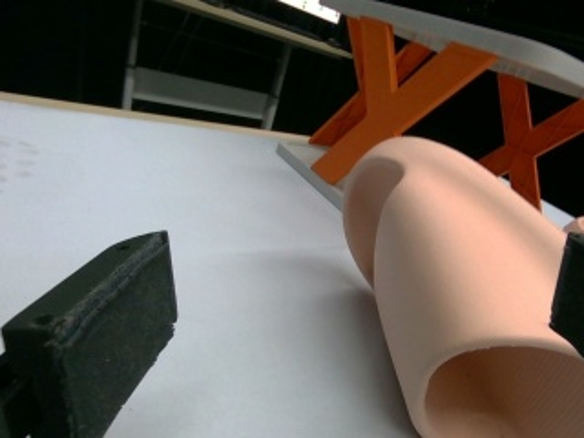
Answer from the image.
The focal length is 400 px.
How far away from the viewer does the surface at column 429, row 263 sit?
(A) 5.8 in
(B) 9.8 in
A
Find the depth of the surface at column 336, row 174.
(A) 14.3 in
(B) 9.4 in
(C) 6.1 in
A
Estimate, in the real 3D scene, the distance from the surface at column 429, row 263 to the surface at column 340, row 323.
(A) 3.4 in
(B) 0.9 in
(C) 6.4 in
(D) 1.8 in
A
